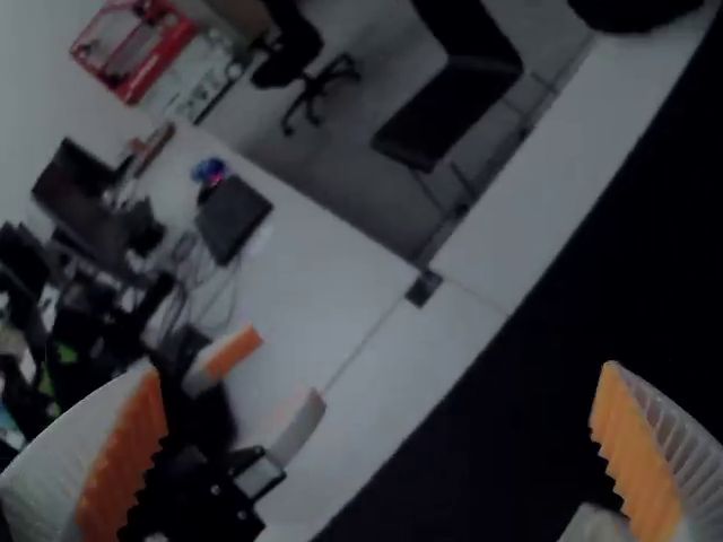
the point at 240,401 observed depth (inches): 38
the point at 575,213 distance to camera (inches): 26
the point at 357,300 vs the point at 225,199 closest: point at 357,300
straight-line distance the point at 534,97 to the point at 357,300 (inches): 67
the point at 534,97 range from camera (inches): 89
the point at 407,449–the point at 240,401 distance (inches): 16
